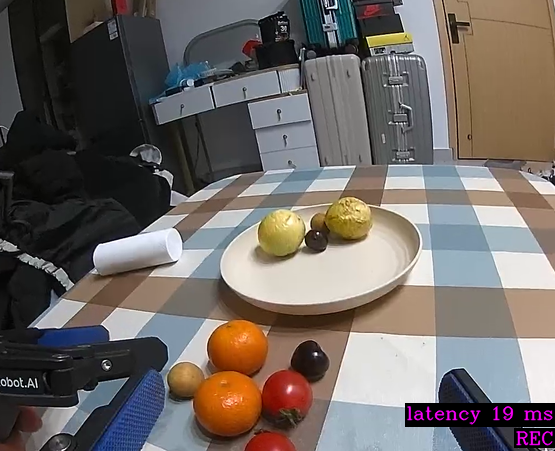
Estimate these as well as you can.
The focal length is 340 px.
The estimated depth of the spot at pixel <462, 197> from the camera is 17.2 inches.
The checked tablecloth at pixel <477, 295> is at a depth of 9.6 inches.
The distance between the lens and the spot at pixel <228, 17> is 80.3 inches.
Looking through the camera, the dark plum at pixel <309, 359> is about 7.9 inches away.
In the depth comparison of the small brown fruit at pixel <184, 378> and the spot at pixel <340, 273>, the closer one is the small brown fruit at pixel <184, 378>.
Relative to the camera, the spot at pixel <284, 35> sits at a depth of 66.2 inches.
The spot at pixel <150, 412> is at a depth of 3.6 inches.
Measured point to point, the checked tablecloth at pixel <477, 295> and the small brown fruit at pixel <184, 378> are 9.5 inches apart.
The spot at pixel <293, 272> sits 13.0 inches from the camera.
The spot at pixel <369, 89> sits 64.8 inches from the camera.
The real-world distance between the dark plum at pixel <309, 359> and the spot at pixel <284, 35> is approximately 74.4 inches.
